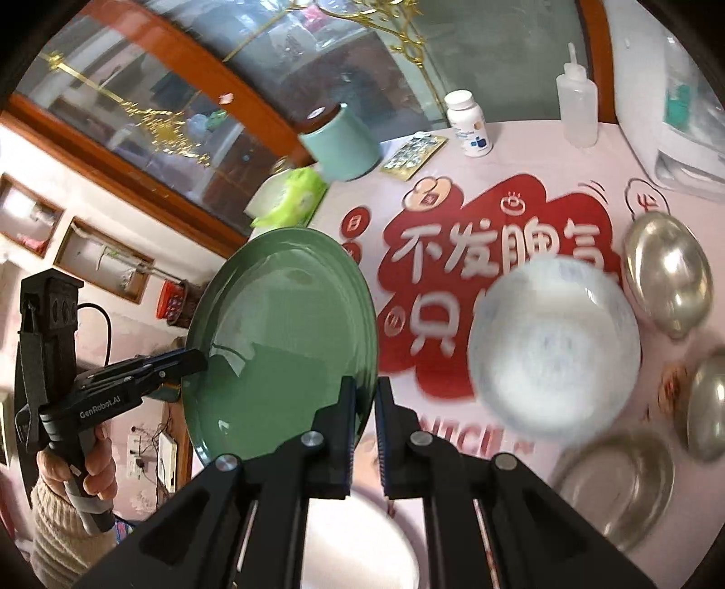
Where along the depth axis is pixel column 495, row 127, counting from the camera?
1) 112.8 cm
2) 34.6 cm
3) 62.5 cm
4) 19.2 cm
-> 2) 34.6 cm
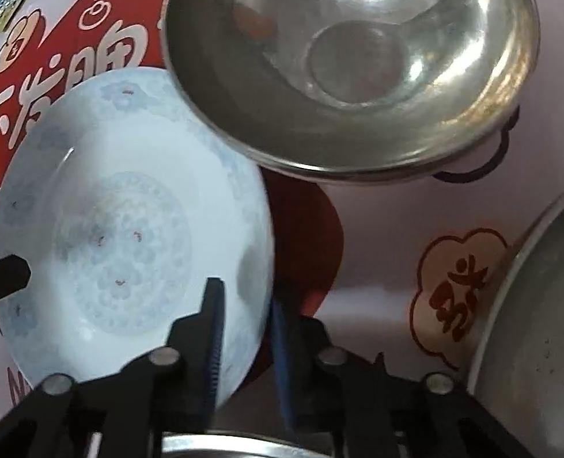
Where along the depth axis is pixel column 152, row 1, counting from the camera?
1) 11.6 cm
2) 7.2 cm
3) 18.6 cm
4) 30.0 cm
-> 3) 18.6 cm
